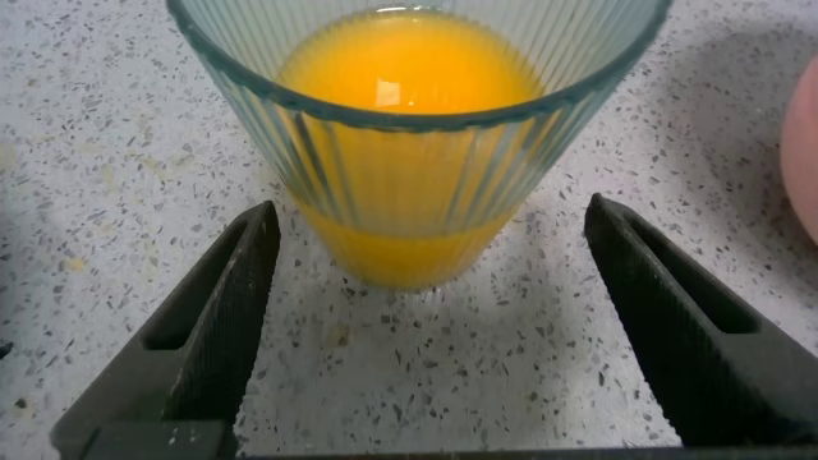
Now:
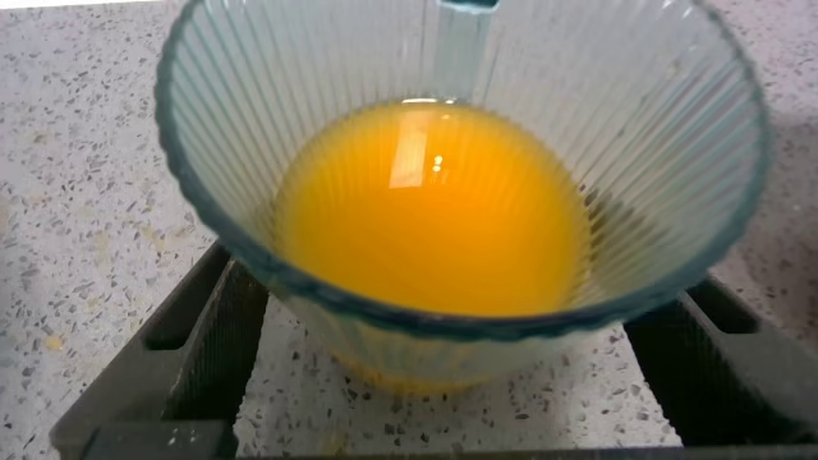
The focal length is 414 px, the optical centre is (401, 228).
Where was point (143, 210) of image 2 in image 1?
[143, 144]
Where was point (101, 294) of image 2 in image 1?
[114, 221]
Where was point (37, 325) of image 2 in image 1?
[60, 250]
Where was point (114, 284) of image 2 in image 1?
[124, 211]
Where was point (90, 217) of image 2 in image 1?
[93, 153]
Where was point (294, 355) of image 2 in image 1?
[296, 262]
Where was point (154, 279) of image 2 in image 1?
[161, 204]
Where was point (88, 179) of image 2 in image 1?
[86, 118]
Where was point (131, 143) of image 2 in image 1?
[122, 82]
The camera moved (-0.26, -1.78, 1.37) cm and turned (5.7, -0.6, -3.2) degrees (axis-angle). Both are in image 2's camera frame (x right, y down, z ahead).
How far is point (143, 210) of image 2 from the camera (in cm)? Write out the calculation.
In image 1: (143, 144)
Lens distortion: small
Corrected for the turn = (143, 144) rotated by (-5.7, 0.6, 3.2) degrees = (157, 173)
Shift in y = 173 − 210 = -37 px
Pixels from centre = 173 − 228 = -55 px
Depth = (focal length × move down − pixels from centre × move ahead) ÷ shift = (414 × (-1.78) − (-55) × 1.37) ÷ (-37) = (-736.92 − (-75.35)) ÷ (-37) = -661.57 ÷ (-37) = 17.9 cm
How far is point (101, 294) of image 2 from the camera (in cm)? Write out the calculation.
In image 1: (114, 221)
Lens distortion: small
Corrected for the turn = (114, 221) rotated by (-5.7, 0.6, 3.2) degrees = (120, 246)
Shift in y = 246 − 294 = -48 px
Pixels from centre = 246 − 228 = 18 px
Depth = (focal length × move down − pixels from centre × move ahead) ÷ shift = (414 × (-1.78) − 18 × 1.37) ÷ (-48) = (-736.92 − 24.66) ÷ (-48) = -761.58 ÷ (-48) = 15.9 cm
